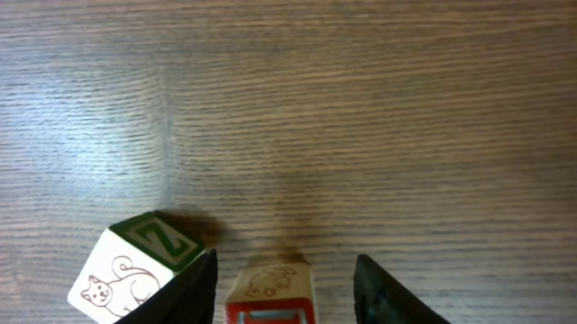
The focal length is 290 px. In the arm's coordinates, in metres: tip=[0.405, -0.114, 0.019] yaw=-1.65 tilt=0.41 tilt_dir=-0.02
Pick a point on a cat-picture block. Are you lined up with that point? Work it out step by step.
Cat-picture block: at (142, 251)
Where the gripper would land: (287, 241)
Offset right in the image ≈ -0.047 m
Offset up in the image ≈ 0.004 m
Image right, in the arm's axes = (cos(yaw), sin(yaw)) = (cos(-1.65), sin(-1.65)) = (-0.079, -0.997)
Image up, in the arm's axes = (-sin(yaw), cos(yaw)) = (0.997, -0.079)
Move = offset right * image right + offset up * image up = -0.047 * (-0.079, -0.997) + 0.004 * (0.997, -0.079) = (0.008, 0.047) m
New position = tip + move = (0.405, -0.114) + (0.008, 0.047) = (0.413, -0.067) m
Distance to move = sqrt(0.008^2 + 0.047^2) = 0.048 m
Lined up (within 0.02 m)? 0.048 >= 0.02, so no
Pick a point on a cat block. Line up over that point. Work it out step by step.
Cat block: at (271, 295)
Where the gripper would land: (287, 241)
Offset right in the image ≈ -0.004 m
Offset up in the image ≈ -0.010 m
Image right, in the arm's axes = (cos(yaw), sin(yaw)) = (cos(-1.65), sin(-1.65)) = (-0.079, -0.997)
Image up, in the arm's axes = (-sin(yaw), cos(yaw)) = (0.997, -0.079)
Move = offset right * image right + offset up * image up = -0.004 * (-0.079, -0.997) + (-0.010) * (0.997, -0.079) = (-0.010, 0.005) m
New position = tip + move = (0.405, -0.114) + (-0.010, 0.005) = (0.395, -0.109) m
Distance to move = sqrt((-0.010)^2 + 0.005^2) = 0.011 m
Lined up to begin with (within 0.02 m)? 0.011 < 0.02, so yes
